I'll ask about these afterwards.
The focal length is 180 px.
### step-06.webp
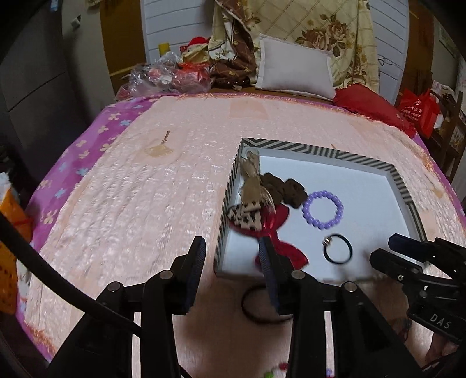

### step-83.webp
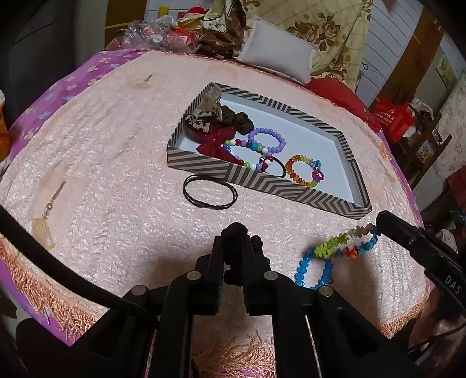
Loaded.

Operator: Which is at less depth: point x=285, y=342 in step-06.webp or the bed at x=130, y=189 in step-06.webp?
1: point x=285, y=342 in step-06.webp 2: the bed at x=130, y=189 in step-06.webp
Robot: 1
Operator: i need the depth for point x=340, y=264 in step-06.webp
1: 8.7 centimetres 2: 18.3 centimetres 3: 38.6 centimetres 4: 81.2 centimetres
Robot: 2
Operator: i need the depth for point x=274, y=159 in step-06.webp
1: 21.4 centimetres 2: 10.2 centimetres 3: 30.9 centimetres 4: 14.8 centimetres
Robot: 3
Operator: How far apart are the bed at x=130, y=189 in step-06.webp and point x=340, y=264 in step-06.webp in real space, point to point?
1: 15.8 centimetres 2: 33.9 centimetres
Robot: 2
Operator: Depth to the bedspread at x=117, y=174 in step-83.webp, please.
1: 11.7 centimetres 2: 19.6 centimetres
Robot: 2
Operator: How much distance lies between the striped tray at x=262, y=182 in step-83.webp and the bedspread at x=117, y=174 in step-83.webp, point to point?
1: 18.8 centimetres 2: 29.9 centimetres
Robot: 1
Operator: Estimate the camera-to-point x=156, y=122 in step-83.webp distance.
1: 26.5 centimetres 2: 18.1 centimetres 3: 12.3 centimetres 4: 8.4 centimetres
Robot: 1
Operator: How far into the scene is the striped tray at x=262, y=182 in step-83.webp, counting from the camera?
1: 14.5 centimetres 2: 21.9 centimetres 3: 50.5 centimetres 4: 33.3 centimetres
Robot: 2
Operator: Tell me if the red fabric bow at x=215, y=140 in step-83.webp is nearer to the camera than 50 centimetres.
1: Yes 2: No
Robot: 1
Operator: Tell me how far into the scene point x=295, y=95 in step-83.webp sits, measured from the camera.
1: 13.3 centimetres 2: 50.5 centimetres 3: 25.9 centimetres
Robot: 2
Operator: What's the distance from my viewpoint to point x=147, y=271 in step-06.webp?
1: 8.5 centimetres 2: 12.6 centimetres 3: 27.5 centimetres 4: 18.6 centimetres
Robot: 4
